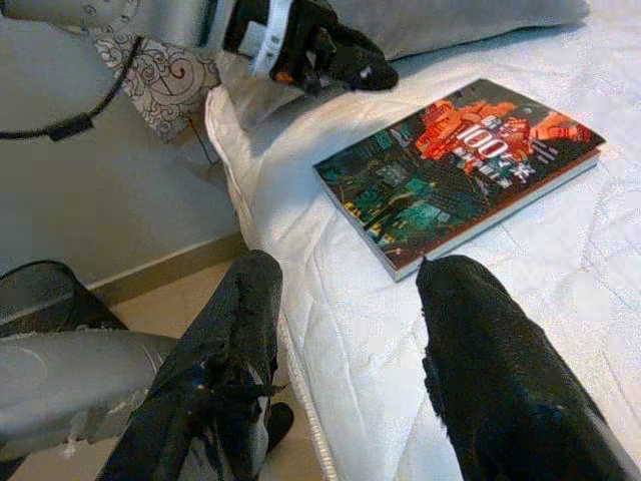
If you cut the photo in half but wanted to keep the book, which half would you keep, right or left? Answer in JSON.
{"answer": "right"}
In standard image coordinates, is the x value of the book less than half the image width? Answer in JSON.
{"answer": "no"}
